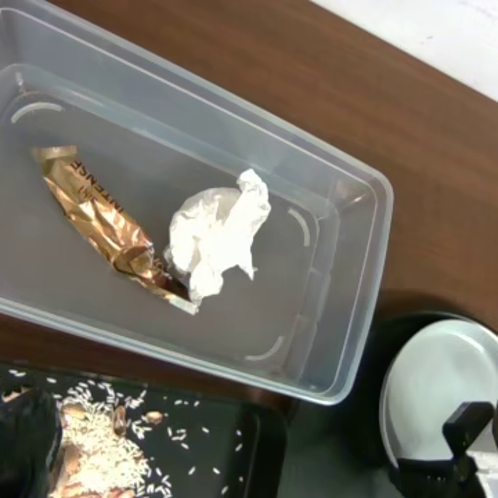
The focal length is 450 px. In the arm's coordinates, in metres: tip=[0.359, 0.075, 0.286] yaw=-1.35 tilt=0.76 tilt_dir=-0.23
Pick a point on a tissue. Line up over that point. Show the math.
Tissue: at (219, 219)
Where the gripper would land: (139, 363)
Gap right in the picture ~ 0.049 m
Gap up in the picture ~ 0.114 m
Picture right, in the arm's axes = (cos(yaw), sin(yaw)) = (cos(-1.35), sin(-1.35)) = (0.219, -0.976)
Picture up, in the arm's axes = (-sin(yaw), cos(yaw)) = (0.976, 0.219)
Move = gap right * picture right + gap up * picture up = 0.049 * (0.219, -0.976) + 0.114 * (0.976, 0.219) = (0.122, -0.023) m
New position = tip + move = (0.359, 0.075) + (0.122, -0.023) = (0.481, 0.052) m
Length of the move = sqrt(0.122**2 + (-0.023)**2) = 0.124 m
Lined up to begin with (within 0.02 m)? 0.124 >= 0.02, so no
